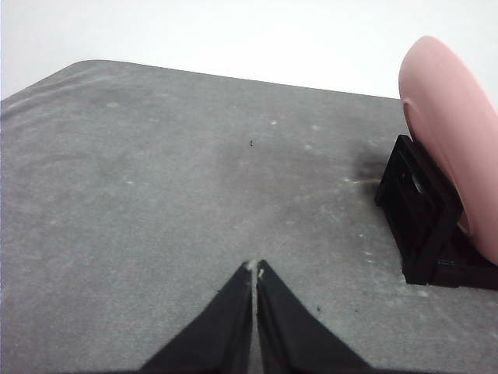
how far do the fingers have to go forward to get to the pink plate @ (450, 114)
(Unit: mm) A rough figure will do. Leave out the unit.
119
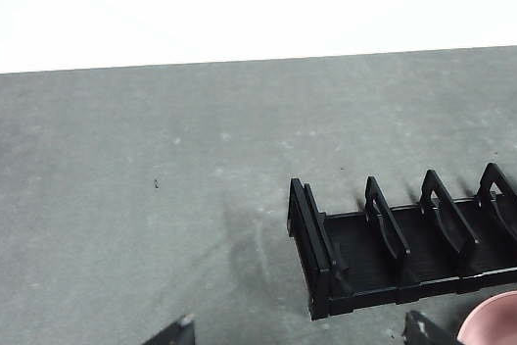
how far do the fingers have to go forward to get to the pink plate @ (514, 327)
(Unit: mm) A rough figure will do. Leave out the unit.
264
